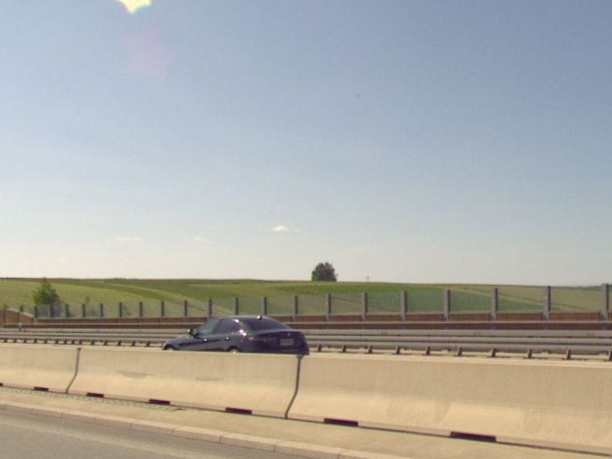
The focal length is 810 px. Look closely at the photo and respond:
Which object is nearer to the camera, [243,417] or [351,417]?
[351,417]

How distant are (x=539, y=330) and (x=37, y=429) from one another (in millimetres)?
16211

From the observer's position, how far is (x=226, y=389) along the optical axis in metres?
11.6

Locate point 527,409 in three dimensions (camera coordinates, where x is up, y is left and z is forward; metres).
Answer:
(-1.75, -2.24, 7.84)

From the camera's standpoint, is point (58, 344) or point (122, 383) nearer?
point (122, 383)

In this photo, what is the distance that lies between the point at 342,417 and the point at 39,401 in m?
8.30

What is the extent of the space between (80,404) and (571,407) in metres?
9.52

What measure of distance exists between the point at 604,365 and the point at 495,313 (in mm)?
4196

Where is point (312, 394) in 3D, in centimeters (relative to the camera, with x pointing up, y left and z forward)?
(-204, -10, 1027)

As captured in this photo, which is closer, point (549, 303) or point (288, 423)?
point (288, 423)

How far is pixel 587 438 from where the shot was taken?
283 inches

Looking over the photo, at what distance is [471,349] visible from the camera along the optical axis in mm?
26155

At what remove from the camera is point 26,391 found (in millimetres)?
16126

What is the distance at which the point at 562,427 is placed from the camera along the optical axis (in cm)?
753

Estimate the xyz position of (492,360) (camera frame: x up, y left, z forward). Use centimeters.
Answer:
(-386, -569, 2397)

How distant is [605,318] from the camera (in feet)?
74.9

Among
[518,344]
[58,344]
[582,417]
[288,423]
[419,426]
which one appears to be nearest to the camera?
[582,417]

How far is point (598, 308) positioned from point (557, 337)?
1.71m

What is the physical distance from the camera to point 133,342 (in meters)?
40.0

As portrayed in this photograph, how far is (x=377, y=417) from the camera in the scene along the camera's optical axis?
30.6ft

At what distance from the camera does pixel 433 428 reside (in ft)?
28.3

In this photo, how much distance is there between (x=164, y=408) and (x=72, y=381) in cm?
323

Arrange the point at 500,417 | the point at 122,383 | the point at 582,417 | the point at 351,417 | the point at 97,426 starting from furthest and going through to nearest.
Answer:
the point at 122,383 → the point at 97,426 → the point at 351,417 → the point at 500,417 → the point at 582,417
